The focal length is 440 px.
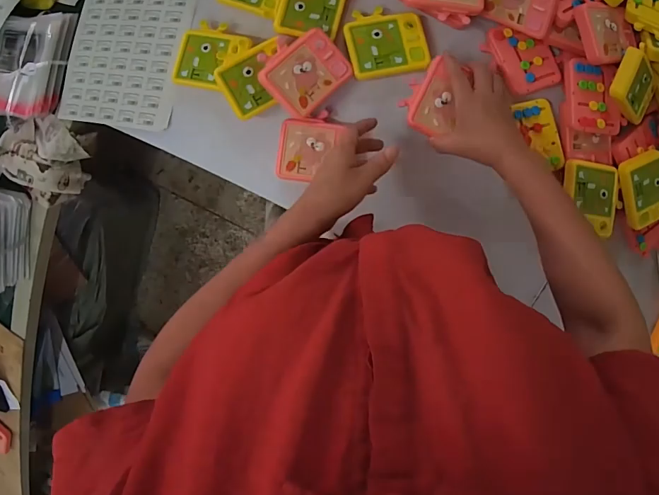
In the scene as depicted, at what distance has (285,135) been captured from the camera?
0.57 meters

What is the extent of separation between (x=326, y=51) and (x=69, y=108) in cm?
43.3

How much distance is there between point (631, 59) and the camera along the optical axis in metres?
0.42

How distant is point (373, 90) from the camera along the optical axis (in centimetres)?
57.4

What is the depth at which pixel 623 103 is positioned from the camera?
452mm

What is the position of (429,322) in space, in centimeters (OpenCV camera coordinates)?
(6.0, 4.5, 25.6)

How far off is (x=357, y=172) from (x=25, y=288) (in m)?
0.68

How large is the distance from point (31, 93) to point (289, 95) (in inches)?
17.27

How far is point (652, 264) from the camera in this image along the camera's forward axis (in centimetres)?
57.7

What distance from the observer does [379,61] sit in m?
0.54

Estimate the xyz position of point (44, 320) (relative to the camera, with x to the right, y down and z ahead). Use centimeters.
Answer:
(-75.5, 17.1, 95.6)

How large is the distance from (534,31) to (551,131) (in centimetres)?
14.6

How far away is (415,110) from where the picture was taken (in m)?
0.51

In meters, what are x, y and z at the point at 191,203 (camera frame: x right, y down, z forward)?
(-0.439, -0.147, 1.342)

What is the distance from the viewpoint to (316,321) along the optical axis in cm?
25.2

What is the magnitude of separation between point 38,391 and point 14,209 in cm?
64.3

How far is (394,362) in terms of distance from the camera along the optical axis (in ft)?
0.76
